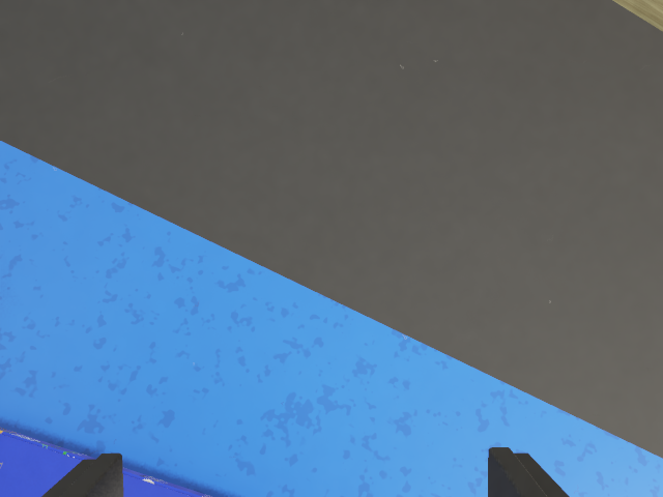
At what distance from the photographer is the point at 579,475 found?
0.238 m

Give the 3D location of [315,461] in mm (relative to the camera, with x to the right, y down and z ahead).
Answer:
(-7, 90, 226)

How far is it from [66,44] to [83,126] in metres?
0.055

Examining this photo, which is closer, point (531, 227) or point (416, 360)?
point (416, 360)

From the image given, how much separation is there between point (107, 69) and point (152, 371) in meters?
0.165

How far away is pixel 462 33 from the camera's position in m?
0.330

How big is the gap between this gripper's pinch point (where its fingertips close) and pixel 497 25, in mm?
313

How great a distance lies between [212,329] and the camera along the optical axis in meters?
0.242

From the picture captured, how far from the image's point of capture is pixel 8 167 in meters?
0.259

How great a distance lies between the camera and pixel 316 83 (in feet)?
0.990

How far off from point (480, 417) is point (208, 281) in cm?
14.0

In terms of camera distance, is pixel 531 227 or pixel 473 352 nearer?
pixel 473 352

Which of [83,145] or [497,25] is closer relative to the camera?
[83,145]

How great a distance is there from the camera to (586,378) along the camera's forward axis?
256mm

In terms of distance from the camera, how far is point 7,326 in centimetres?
23.1

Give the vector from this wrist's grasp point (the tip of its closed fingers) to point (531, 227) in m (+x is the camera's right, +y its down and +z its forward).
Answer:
(0.112, -0.066, 0.165)

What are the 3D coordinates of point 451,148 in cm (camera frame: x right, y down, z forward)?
(6.7, -5.6, 29.6)

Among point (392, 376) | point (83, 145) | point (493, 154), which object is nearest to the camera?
point (392, 376)

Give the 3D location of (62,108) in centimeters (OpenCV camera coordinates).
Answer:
(-13.9, -7.2, 27.5)

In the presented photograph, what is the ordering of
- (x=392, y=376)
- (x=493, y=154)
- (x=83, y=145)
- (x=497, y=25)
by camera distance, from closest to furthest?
(x=392, y=376) < (x=83, y=145) < (x=493, y=154) < (x=497, y=25)

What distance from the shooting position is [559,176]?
29.9 centimetres

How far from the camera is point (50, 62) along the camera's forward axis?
0.933 feet

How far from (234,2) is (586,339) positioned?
270 mm

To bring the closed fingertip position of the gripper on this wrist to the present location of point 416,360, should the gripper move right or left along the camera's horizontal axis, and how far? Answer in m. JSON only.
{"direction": "right", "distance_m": 0.045}

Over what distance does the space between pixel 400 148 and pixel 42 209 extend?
0.599ft

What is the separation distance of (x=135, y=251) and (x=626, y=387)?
9.59 inches
